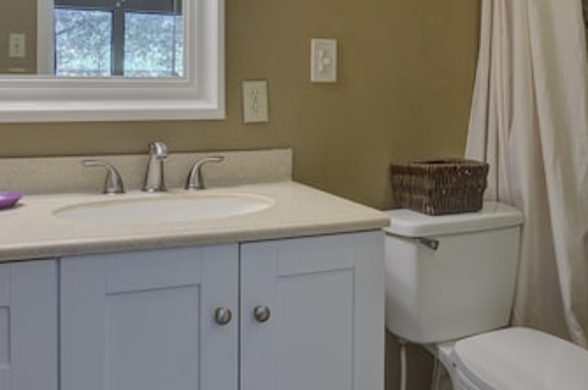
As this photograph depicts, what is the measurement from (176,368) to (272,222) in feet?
1.06

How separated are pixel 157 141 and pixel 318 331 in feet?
2.27

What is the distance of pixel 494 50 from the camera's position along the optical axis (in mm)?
1839

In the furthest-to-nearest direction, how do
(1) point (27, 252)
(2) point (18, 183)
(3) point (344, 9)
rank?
(3) point (344, 9)
(2) point (18, 183)
(1) point (27, 252)

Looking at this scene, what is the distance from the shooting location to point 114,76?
5.09ft

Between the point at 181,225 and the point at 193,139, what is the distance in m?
0.52

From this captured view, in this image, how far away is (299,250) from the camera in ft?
3.91

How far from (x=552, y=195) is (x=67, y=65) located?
4.66 ft

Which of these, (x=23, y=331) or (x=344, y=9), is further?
(x=344, y=9)

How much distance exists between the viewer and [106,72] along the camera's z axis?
5.06 feet

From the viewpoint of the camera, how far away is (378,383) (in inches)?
50.8

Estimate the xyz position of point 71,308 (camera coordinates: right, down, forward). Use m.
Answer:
(-0.38, 0.19, 1.04)

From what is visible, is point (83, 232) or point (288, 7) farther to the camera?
point (288, 7)

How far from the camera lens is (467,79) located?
192cm

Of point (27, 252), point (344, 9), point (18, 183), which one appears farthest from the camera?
point (344, 9)

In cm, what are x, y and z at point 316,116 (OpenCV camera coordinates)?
(7, -24, 174)

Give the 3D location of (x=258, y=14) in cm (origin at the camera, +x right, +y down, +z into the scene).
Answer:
(-10, -51, 164)

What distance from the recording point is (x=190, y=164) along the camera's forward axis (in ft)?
5.25

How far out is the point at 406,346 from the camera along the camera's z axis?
1889 millimetres

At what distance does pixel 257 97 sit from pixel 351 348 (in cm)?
76

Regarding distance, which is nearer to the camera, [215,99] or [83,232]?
[83,232]

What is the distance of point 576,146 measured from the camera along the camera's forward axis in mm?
1750

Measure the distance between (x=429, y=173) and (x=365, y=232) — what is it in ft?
1.59
